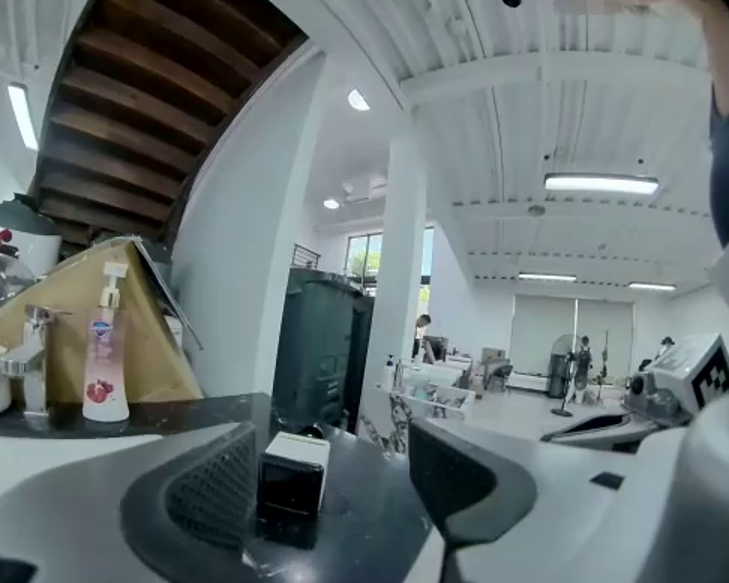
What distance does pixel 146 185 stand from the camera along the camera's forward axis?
1.229 m

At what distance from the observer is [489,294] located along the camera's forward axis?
5617 millimetres

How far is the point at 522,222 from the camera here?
10.027ft

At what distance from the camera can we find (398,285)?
4.799 feet

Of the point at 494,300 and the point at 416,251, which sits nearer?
the point at 416,251

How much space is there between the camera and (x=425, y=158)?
1.755 metres

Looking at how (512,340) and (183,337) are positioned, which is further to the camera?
(512,340)

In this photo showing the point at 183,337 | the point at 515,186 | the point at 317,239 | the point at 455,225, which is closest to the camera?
the point at 183,337

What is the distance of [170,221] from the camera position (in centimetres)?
159.5

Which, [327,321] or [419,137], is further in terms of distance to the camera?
[419,137]

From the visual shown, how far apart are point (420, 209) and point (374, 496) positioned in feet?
5.454

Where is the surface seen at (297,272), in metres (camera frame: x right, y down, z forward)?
(-0.325, -0.099, 1.077)

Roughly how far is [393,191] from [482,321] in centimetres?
505.8

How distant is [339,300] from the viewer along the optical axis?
1268 millimetres

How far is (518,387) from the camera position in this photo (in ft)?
16.244

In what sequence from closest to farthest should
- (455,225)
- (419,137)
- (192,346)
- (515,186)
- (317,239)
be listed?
(192,346), (419,137), (515,186), (455,225), (317,239)

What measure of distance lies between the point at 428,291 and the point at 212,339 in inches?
234.73

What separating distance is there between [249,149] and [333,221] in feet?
18.067

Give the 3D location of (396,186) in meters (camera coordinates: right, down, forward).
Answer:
(0.247, -0.780, 1.630)

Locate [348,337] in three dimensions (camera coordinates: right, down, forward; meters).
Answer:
(-0.094, 0.285, 1.359)

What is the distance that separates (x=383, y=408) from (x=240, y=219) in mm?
1148

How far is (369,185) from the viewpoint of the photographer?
572.4 centimetres

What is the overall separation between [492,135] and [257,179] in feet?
6.735
